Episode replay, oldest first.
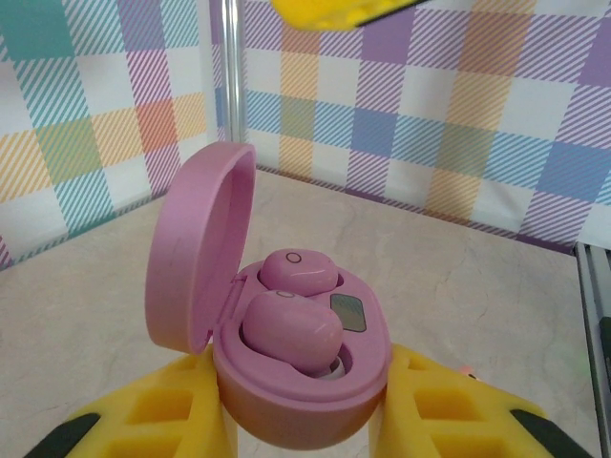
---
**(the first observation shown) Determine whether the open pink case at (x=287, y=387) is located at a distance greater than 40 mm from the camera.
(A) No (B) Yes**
B

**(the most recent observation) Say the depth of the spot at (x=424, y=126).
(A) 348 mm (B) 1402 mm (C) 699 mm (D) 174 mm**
C

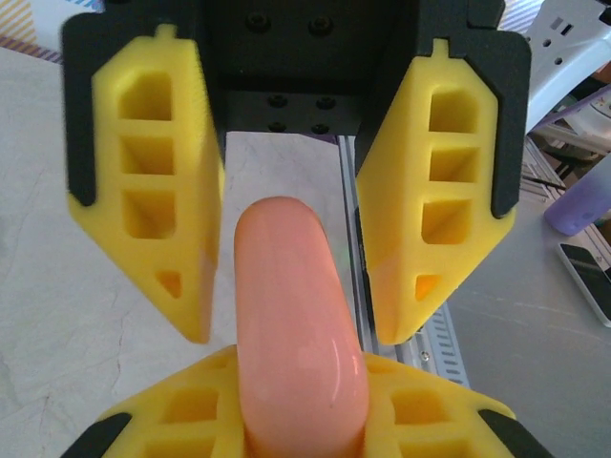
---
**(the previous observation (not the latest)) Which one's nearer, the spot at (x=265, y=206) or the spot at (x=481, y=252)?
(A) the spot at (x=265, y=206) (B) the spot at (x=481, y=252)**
B

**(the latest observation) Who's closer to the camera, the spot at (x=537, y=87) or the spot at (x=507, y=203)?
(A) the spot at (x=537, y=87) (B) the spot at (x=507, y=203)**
B

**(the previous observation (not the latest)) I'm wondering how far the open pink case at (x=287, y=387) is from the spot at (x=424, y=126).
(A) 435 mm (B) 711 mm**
B

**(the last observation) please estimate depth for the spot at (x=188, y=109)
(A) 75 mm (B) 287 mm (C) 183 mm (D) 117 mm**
A

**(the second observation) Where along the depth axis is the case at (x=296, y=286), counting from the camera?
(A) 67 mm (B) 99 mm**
A

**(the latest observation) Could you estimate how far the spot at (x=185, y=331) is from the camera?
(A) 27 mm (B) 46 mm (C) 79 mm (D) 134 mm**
C

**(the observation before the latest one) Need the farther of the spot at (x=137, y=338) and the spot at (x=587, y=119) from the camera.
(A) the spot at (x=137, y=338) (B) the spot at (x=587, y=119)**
B

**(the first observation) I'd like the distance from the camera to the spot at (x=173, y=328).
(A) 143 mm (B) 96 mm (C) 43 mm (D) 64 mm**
D

